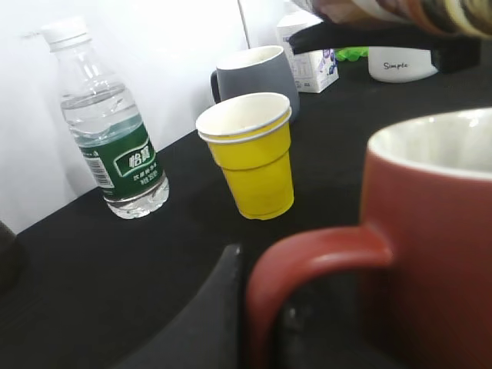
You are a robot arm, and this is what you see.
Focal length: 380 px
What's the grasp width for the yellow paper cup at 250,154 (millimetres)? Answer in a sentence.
The yellow paper cup at 250,154 is approximately 58 mm in width.
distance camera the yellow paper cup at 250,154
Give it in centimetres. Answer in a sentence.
In camera coordinates, the yellow paper cup at 250,154 has a depth of 26.6 cm.
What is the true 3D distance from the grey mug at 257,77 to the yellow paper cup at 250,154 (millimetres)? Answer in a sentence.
In the real scene, the grey mug at 257,77 and the yellow paper cup at 250,154 are separated by 169 mm, point to point.
